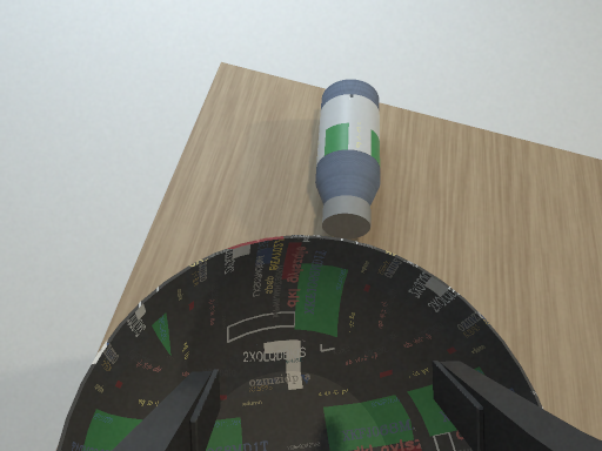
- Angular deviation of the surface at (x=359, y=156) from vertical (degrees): 83°
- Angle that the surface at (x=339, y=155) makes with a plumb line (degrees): 61°
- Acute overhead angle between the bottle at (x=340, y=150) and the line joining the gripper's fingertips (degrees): 83°
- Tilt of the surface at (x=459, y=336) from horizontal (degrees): 84°
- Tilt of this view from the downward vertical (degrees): 32°
